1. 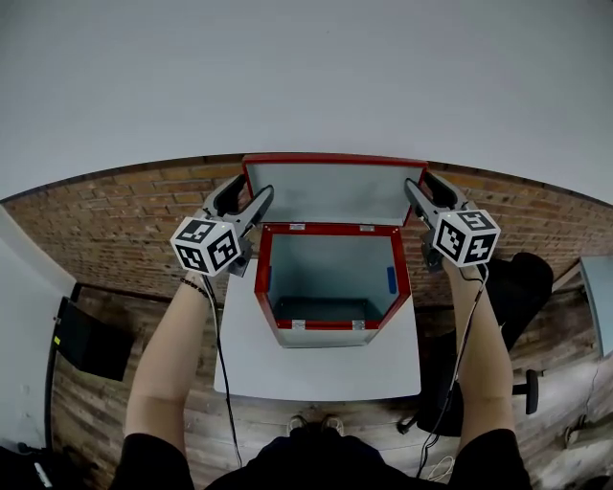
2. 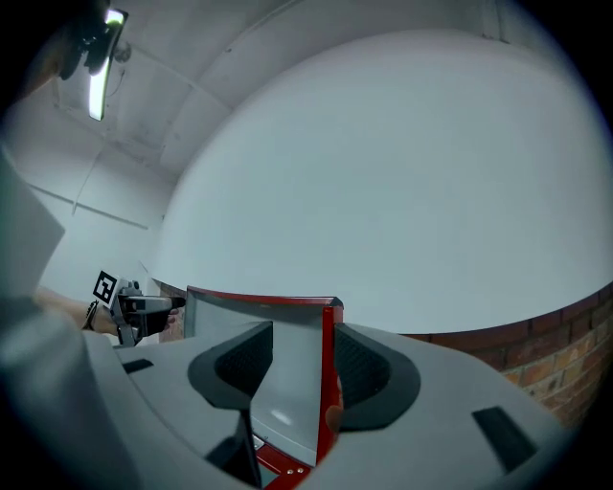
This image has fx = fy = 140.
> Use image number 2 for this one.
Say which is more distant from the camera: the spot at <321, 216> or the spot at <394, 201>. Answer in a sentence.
The spot at <321, 216> is deeper.
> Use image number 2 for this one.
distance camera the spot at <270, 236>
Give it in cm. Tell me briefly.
Looks like 27.3 centimetres.
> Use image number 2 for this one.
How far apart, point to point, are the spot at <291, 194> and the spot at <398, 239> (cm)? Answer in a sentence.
They're about 20.3 centimetres apart.
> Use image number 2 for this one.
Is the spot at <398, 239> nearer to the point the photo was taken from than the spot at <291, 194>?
Yes
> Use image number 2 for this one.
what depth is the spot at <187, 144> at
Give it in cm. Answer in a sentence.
It's 138.5 centimetres away.
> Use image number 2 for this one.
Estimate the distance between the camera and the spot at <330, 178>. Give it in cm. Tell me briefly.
Approximately 23.6 centimetres.
